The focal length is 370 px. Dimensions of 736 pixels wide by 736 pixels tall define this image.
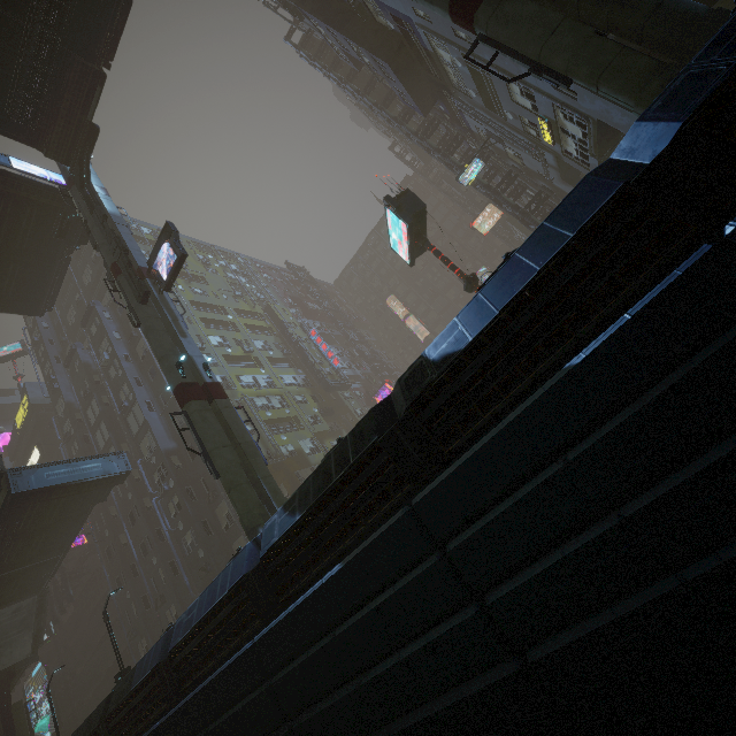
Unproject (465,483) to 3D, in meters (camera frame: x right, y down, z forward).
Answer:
(1.64, 1.95, 6.21)

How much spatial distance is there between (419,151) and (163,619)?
5993cm

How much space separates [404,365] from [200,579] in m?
53.3

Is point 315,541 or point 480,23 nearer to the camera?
point 315,541

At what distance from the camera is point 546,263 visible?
19.9 ft

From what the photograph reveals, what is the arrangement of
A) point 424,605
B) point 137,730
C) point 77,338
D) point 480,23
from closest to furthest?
1. point 424,605
2. point 480,23
3. point 137,730
4. point 77,338

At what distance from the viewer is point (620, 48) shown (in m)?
8.79

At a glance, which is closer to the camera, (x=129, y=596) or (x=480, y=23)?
(x=480, y=23)

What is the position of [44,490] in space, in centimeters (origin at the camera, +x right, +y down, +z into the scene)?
(-1858, 703, 2112)

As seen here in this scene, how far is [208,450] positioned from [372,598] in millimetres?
10006

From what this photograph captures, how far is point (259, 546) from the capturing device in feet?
34.5

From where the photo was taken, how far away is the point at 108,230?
20.3 meters

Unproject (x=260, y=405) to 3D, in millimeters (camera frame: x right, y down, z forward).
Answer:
(-10765, 3742, 36844)

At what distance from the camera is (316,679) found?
789cm

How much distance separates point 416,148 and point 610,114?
4253 cm

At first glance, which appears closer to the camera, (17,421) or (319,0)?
(319,0)

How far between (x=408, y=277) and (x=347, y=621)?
2687 inches

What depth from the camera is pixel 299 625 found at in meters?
8.18

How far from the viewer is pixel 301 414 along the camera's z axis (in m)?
39.9

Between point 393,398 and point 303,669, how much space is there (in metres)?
6.29

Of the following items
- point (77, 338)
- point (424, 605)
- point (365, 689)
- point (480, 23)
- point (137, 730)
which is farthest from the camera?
point (77, 338)

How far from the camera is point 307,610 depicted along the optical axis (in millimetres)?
8062

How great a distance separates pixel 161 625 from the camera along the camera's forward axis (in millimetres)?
28625
